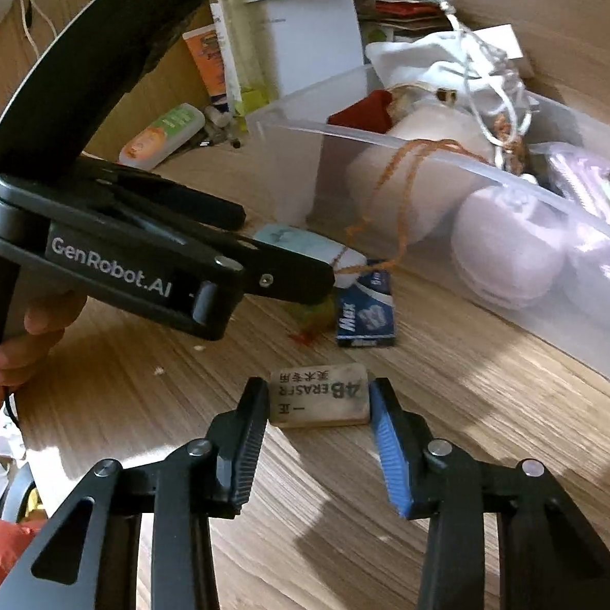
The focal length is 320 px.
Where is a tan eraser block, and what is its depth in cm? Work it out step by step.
Location: (327, 395)
Edge pixels: (316, 366), (320, 425)
Span in pixels = sqrt((320 - 316)^2 + (425 - 366)^2) = 59 px
Physical span: about 2.3 cm
Distance from the camera = focal length * physical span / span in pixels = 320 * 2.3 / 59 = 12.5 cm
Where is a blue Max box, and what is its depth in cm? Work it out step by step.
Location: (365, 304)
Edge pixels: (338, 309), (393, 308)
Span in pixels = sqrt((393 - 338)^2 + (309 - 308)^2) = 55 px
Physical span: about 2.6 cm
Distance from the camera = focal length * physical span / span in pixels = 320 * 2.6 / 55 = 15.1 cm
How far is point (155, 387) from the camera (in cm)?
14.0
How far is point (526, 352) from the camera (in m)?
0.125
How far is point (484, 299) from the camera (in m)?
0.138
